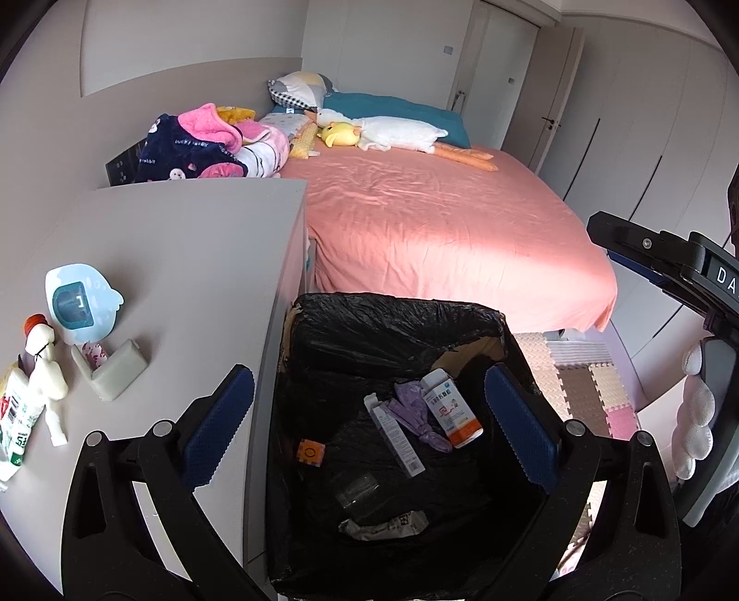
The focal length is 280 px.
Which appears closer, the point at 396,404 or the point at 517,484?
the point at 517,484

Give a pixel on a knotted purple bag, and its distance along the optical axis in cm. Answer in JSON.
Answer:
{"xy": [415, 415], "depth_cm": 46.7}

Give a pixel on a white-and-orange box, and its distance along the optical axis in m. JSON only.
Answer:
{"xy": [451, 413], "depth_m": 0.448}

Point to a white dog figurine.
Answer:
(44, 365)

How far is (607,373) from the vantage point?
1159 millimetres

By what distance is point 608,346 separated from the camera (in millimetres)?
1312

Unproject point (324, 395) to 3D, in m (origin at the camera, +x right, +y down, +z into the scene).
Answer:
(-0.074, 0.158, 0.423)

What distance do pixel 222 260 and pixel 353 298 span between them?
7.15 inches

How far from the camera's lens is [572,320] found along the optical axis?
1168mm

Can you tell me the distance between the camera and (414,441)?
43.9 cm

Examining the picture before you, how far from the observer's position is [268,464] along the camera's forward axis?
0.744ft

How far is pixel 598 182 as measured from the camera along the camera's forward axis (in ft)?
5.14

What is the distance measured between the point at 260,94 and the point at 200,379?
1701 millimetres

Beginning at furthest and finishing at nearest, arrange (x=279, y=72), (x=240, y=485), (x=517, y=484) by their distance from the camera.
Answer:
(x=279, y=72)
(x=517, y=484)
(x=240, y=485)

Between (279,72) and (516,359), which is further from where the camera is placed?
(279,72)

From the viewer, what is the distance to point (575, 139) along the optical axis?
5.664 ft

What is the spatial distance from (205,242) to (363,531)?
44.8 cm

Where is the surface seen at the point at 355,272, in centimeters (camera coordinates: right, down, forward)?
(-5.0, -7.1, 91.8)

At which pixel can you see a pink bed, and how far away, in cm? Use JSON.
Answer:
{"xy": [439, 222], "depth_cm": 96.2}

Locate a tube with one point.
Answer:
(19,415)

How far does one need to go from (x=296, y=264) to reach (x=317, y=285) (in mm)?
539

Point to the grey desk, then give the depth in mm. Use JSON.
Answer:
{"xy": [193, 259], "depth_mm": 270}

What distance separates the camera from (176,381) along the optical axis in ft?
0.59
